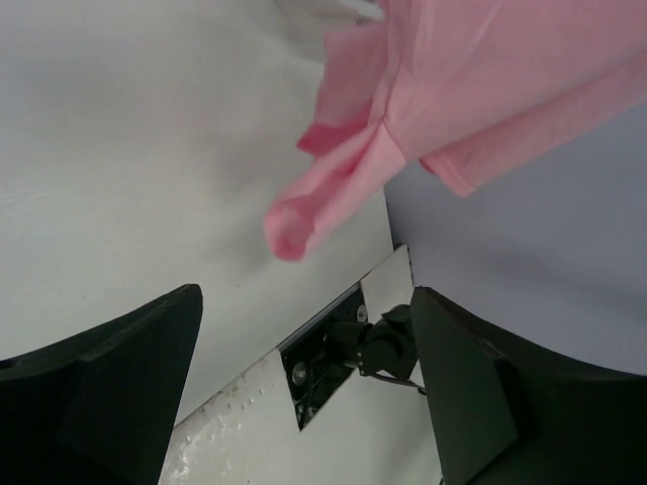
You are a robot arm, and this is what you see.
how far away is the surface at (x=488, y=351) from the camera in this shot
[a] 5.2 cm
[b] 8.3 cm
b
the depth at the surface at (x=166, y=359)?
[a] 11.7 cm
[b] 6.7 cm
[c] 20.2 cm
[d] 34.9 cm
a
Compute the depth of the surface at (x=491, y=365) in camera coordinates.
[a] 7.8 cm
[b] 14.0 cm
a
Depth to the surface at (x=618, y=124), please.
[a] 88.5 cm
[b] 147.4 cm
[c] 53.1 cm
c
